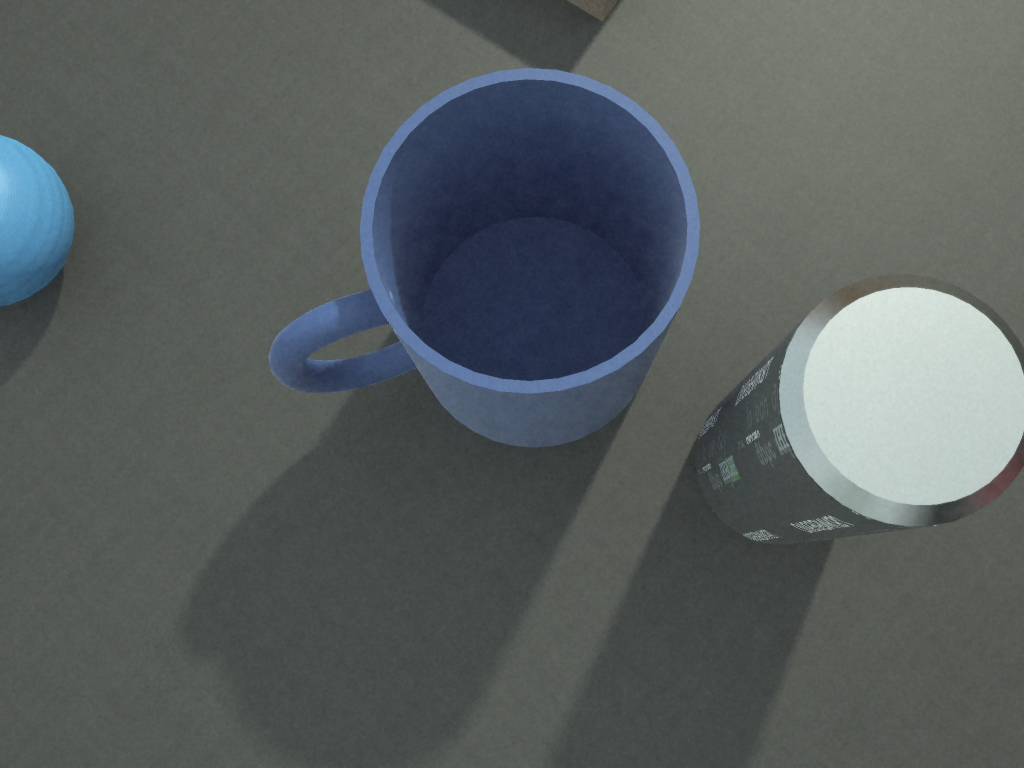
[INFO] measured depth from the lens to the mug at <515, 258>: 355 millimeters
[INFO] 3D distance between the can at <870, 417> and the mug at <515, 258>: 168 millimeters
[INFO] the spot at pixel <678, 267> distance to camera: 263 millimeters
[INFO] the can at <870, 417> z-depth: 211 millimeters
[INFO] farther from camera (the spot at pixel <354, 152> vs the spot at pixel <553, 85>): the spot at pixel <354, 152>
